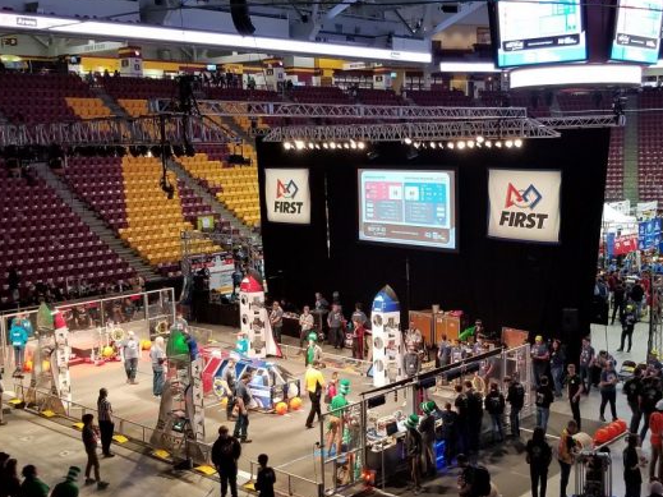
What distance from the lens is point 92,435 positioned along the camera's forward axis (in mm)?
12113

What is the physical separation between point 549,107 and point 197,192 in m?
21.8

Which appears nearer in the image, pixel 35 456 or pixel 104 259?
pixel 35 456

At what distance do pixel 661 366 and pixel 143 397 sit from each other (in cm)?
970

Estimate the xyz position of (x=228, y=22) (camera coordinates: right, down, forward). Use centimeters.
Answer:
(-401, -883, 3332)

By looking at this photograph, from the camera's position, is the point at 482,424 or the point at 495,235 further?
the point at 495,235

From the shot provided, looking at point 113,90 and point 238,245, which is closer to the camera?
point 238,245

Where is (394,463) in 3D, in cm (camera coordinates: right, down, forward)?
(91, 311, 1215)

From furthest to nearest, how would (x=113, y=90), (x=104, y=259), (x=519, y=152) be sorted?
1. (x=113, y=90)
2. (x=104, y=259)
3. (x=519, y=152)

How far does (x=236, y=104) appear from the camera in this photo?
58.4ft

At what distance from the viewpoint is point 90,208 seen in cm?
2799

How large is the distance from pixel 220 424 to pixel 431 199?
6971 mm

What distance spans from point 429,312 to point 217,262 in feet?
26.5

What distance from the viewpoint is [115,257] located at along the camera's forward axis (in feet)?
85.7

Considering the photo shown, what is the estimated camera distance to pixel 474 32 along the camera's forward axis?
1879 inches

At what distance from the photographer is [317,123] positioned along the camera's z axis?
39522 millimetres

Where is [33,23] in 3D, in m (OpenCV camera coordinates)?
(-8.97, -6.80, 26.31)

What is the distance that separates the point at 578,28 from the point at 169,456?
465 inches

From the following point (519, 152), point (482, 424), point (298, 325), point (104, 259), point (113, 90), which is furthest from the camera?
point (113, 90)

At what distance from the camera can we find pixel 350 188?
2058cm

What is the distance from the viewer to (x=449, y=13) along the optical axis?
1602 inches

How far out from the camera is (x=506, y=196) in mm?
17085

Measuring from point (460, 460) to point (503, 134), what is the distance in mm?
8207
